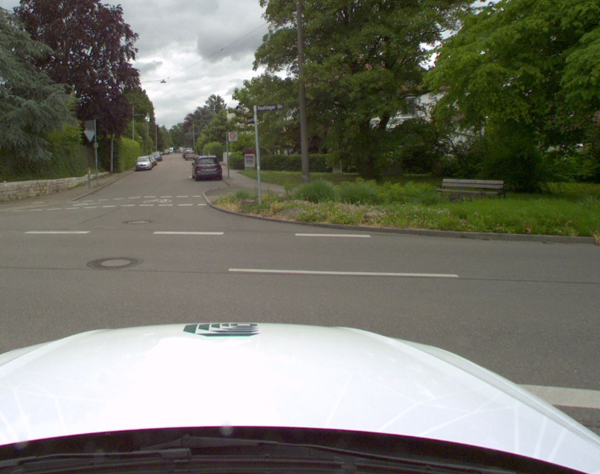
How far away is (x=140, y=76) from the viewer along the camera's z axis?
3844 cm

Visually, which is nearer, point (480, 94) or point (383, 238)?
point (383, 238)

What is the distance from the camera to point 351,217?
35.3 ft

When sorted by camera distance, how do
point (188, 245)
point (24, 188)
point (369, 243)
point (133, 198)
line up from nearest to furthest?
point (188, 245) < point (369, 243) < point (133, 198) < point (24, 188)

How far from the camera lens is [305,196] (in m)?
14.0

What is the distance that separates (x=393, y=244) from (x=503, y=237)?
8.16ft

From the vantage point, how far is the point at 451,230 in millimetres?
10004

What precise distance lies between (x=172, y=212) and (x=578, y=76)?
35.7ft

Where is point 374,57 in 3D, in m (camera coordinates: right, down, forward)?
(4.10, -10.04, 25.53)

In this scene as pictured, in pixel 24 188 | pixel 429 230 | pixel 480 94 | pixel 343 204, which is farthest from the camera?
pixel 24 188

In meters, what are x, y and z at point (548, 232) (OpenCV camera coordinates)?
(4.64, -0.19, 9.97)

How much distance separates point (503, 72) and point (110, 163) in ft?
119

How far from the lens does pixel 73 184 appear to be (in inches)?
1041

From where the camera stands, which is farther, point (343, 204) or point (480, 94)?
point (480, 94)

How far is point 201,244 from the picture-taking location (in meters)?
8.18

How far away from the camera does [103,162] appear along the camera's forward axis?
40397 mm

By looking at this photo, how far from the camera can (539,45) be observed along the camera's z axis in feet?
44.3

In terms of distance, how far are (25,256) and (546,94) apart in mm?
15018

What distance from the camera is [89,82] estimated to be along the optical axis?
3265 centimetres

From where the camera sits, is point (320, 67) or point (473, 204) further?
point (320, 67)

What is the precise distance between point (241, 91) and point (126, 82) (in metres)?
15.2

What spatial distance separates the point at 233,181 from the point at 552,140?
14.9 metres

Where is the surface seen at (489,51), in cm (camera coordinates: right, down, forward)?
(620, -620, 1577)
